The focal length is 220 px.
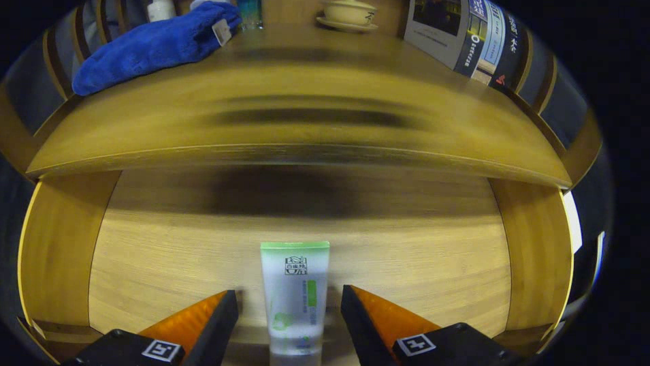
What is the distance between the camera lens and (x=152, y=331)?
59mm

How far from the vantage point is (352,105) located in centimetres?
11.1

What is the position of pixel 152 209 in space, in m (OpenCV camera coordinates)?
(-0.164, 0.025, 0.167)

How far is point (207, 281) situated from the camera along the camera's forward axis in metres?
0.141

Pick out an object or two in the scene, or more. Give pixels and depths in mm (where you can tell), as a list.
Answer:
- countertop (296, 123): 97 mm
- blue towel (156, 47)
- saucer (348, 27)
- drawer (409, 252): 181 mm
- white pump bottle (160, 3)
- leaning printed board (461, 26)

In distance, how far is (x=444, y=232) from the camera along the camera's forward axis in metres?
0.199

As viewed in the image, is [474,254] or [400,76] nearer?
[400,76]

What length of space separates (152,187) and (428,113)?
0.252m

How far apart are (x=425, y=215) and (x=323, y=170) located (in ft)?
0.374

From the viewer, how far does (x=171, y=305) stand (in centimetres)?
12.0

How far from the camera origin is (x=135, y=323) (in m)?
0.098

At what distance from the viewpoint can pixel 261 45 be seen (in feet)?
0.571

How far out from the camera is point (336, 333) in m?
0.134

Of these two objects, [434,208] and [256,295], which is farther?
[434,208]

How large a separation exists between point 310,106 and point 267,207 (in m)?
0.115

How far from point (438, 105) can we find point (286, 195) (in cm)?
15.1

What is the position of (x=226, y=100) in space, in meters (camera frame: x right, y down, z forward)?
(-0.051, -0.053, 0.106)

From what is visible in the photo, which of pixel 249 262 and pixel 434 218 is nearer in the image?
pixel 249 262
